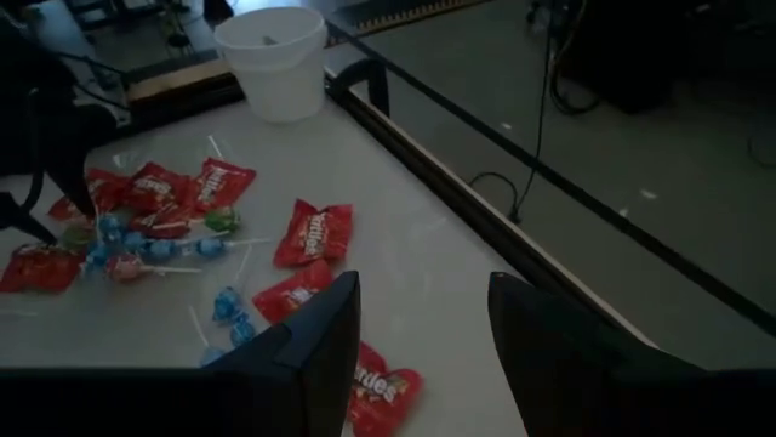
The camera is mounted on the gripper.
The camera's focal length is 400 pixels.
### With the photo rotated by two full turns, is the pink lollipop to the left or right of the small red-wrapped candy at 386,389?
left

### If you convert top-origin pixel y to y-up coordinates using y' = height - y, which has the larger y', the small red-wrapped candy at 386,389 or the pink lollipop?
the pink lollipop

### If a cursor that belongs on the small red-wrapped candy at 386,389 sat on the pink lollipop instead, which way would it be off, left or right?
left

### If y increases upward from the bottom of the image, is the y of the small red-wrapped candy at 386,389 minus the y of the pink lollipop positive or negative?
negative

